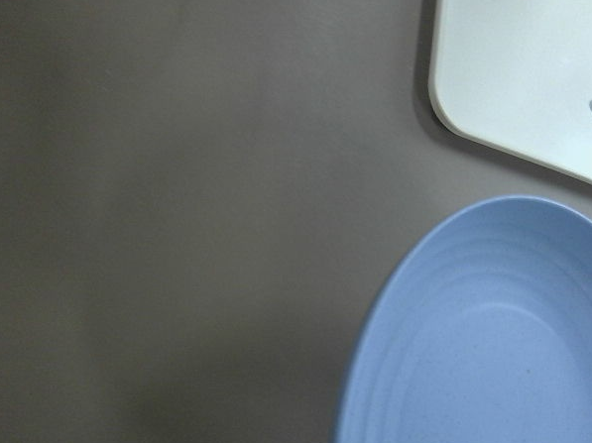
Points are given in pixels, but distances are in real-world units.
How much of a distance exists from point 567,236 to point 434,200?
11.2 centimetres

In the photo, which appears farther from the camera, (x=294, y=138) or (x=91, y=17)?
(x=294, y=138)

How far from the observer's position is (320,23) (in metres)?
0.306

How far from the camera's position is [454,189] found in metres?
0.340

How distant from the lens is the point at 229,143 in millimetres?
268

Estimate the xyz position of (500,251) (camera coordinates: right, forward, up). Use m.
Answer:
(0.098, 0.221, -0.014)

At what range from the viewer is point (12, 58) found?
0.735ft

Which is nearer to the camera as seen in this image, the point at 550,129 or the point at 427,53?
the point at 427,53

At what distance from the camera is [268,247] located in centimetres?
27.0

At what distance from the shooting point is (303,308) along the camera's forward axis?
0.903 ft

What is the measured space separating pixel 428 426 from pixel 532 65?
12.92 inches

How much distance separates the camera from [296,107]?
0.951 feet

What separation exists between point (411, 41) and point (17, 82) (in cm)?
25.6

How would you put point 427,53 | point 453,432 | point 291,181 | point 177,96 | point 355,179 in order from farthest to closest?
1. point 427,53
2. point 355,179
3. point 291,181
4. point 177,96
5. point 453,432

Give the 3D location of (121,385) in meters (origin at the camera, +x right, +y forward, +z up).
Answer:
(-0.087, 0.227, -0.081)

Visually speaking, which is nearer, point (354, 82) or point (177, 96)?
point (177, 96)

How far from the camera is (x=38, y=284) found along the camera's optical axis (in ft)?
0.713

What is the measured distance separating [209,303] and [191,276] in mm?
18

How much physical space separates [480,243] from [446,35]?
20.8 centimetres

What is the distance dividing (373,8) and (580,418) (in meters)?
0.283

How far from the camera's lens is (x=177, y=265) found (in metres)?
0.247

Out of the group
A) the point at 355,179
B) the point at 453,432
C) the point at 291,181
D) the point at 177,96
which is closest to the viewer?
the point at 453,432

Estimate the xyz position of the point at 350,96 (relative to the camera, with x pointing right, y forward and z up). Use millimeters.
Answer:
(36, 309, 83)
